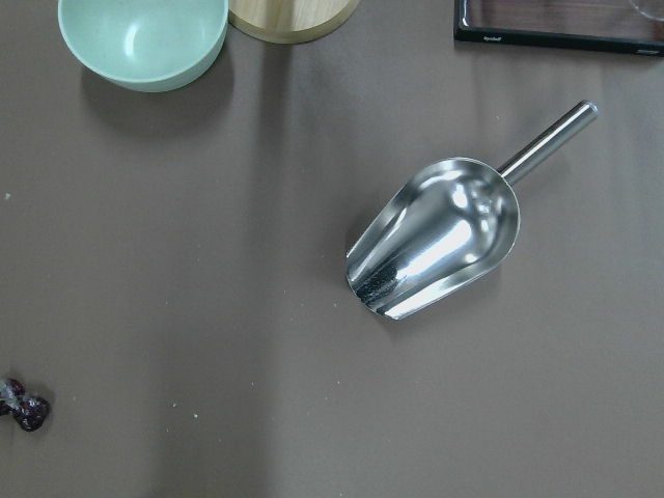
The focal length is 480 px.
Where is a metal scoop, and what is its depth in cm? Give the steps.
Position in the image: (446, 230)
Endpoints: (451, 157), (506, 254)
Size in pixels = √((506 − 451)² + (254 − 157)²) = 112 px
Physical size ≈ 8.9 cm
Distance = focal length × physical size / size in pixels = 480 × 8.9 / 112 = 38.1 cm
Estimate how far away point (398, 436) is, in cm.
38.9
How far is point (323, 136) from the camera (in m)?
0.429
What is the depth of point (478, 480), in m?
0.385
